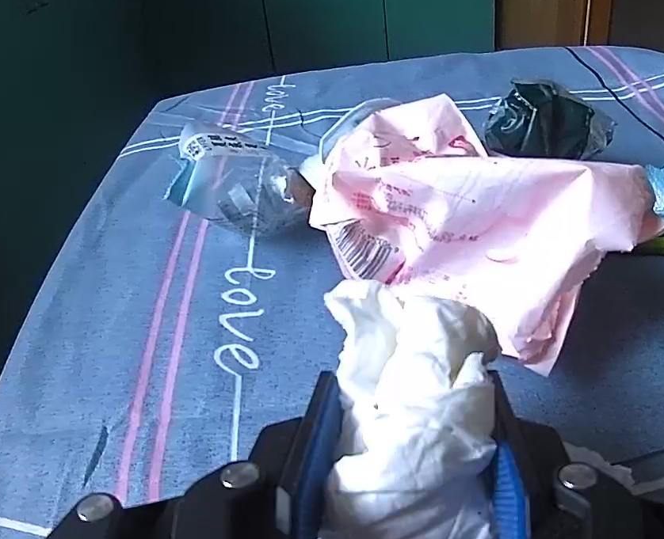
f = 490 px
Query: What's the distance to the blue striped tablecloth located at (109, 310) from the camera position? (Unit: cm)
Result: Approximately 23.6 cm.
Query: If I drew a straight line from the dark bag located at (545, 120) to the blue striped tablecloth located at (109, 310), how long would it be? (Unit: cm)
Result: Approximately 23.4 cm.
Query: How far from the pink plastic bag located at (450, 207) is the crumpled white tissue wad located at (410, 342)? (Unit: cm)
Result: Approximately 6.6 cm.
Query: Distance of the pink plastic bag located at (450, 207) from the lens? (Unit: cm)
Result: Approximately 16.0 cm.
